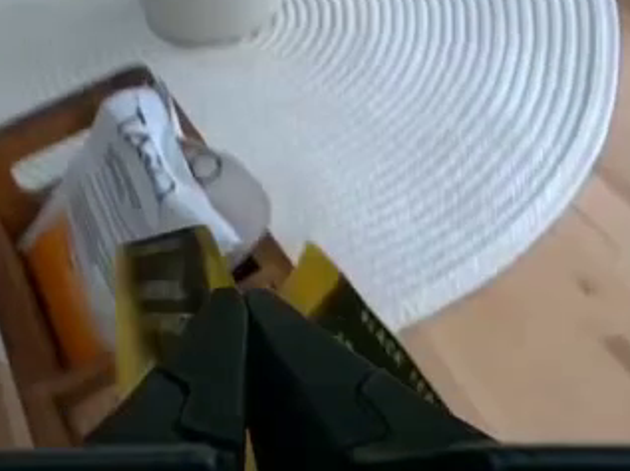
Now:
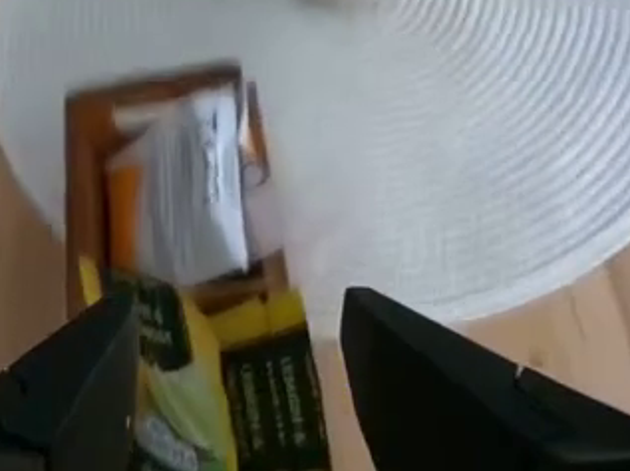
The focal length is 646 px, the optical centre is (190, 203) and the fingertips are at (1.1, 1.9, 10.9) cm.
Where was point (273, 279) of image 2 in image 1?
[274, 269]
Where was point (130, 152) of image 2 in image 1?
[46, 210]
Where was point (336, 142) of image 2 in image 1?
[271, 158]
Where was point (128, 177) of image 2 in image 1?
[53, 240]
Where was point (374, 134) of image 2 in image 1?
[306, 137]
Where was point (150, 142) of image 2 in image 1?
[67, 183]
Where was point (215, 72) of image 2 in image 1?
[123, 75]
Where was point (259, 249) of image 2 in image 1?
[244, 231]
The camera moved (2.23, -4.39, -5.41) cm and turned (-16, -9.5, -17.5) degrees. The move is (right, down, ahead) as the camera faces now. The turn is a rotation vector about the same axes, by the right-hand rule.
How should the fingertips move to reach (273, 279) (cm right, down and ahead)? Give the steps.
Same point in image 1: (274, 269)
Lens distortion: small
Corrected for the turn = (274, 269) rotated by (16, 9.5, 17.5) degrees = (389, 129)
Shift in y = 129 - 279 = -150 px
Pixels from centre = 129 - 203 = -74 px
Depth = (focal length · move down - pixels from centre · move ahead) / shift = (646 · (-4.39) - (-74) · (-5.41)) / (-150) = (-2835.94 - 400.34) / (-150) = -3236.28 / (-150) = 21.6 cm
Right of the camera = (x - centre x) · depth / focal length = (273 - 190) · 21.6 / 646 = 2.8 cm
Down from the camera = (y - centre y) · depth / focal length = (279 - 203) · 21.6 / 646 = 2.5 cm
From the fingertips = (right, down, depth) - fingertips = (2.8, 2.5, 21.6) - (1.1, 1.9, 10.9) = (1.7, 0.6, 10.7) cm
Would closing now pinch that exact spot? no
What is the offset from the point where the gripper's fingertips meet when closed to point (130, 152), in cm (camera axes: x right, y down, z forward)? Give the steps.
Same point in image 1: (46, 210)
Lens distortion: small
Corrected for the turn = (46, 210) rotated by (16, 9.5, 17.5) degrees = (183, 1)
Shift in y = 1 - 152 = -151 px
Pixels from centre = 1 - 203 = -202 px
Depth = (focal length · move down - pixels from centre · move ahead) / shift = (646 · (-4.39) - (-202) · (-5.41)) / (-151) = (-2835.94 - 1092.82) / (-151) = -3928.76 / (-151) = 26.0 cm
Right of the camera = (x - centre x) · depth / focal length = (130 - 190) · 26.0 / 646 = -2.4 cm
Down from the camera = (y - centre y) · depth / focal length = (152 - 203) · 26.0 / 646 = -2.1 cm
From the fingertips = (right, down, depth) - fingertips = (-2.4, -2.1, 26.0) - (1.1, 1.9, 10.9) = (-3.5, -4.0, 15.1) cm
Would closing now pinch that exact spot? no
